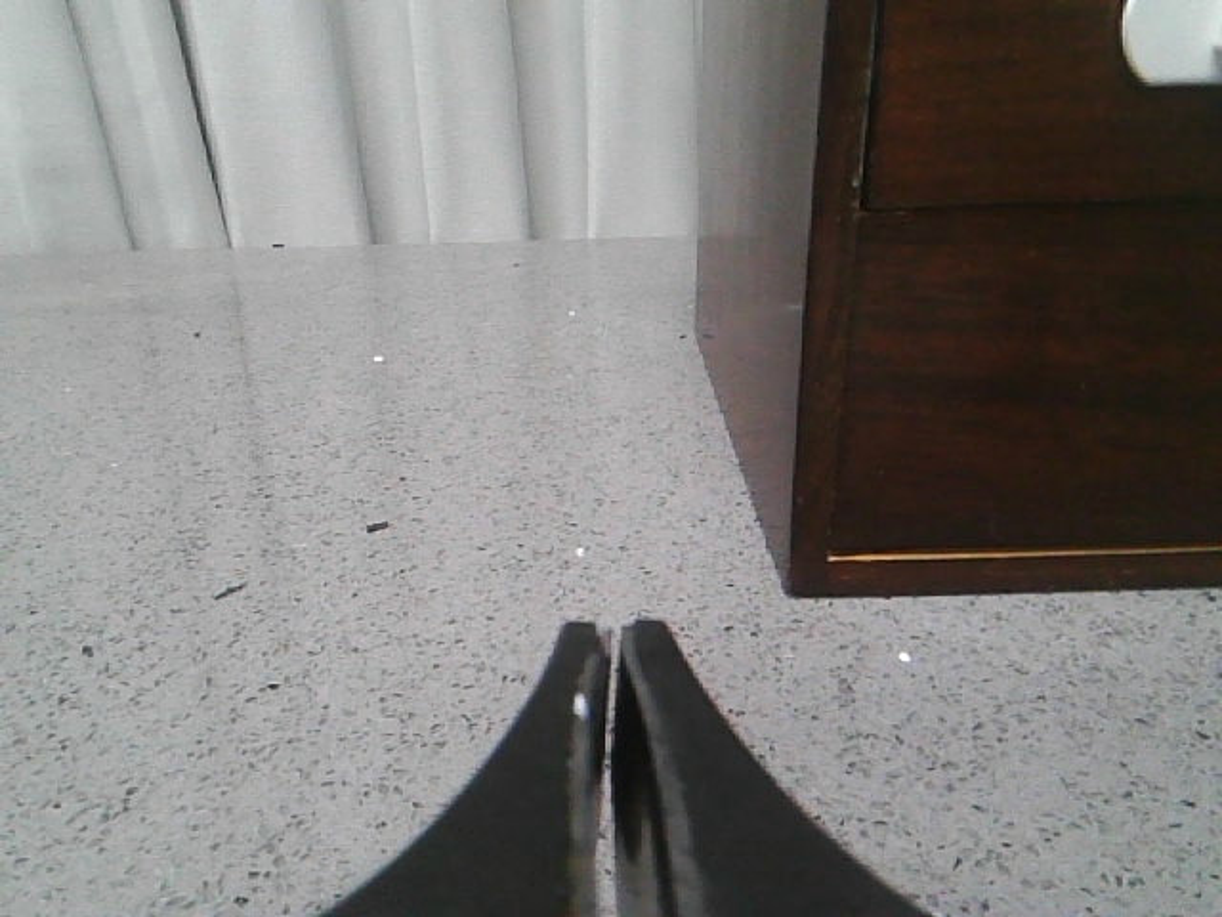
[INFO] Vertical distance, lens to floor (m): 0.163
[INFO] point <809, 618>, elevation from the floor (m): 0.000
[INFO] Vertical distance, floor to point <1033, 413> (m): 0.059
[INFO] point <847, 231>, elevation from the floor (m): 0.110
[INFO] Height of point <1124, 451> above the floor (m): 0.047
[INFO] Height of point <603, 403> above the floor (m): 0.000
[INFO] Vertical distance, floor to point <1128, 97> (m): 0.140
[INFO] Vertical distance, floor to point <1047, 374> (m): 0.070
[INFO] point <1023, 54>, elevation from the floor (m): 0.151
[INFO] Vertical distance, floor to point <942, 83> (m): 0.145
